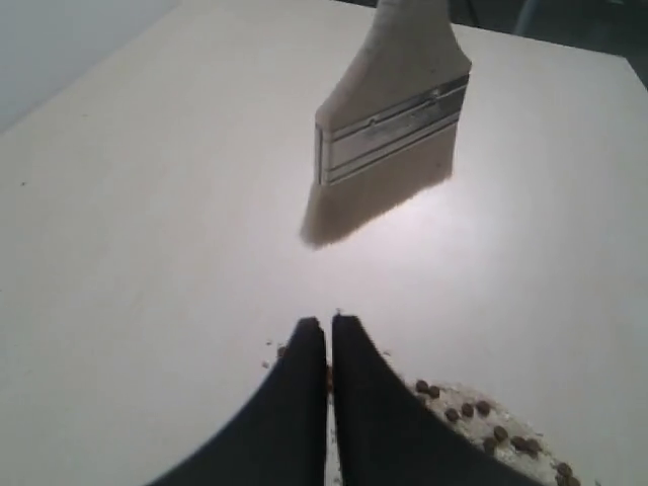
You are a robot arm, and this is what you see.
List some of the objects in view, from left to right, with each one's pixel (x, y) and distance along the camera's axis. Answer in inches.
1. small brown bean: [467, 409], 12.0 in
2. small brown bean: [482, 406], 12.3 in
3. small brown bean: [500, 433], 11.7 in
4. small brown bean: [520, 444], 11.6 in
5. small brown bean: [534, 448], 11.6 in
6. small brown bean: [564, 470], 11.4 in

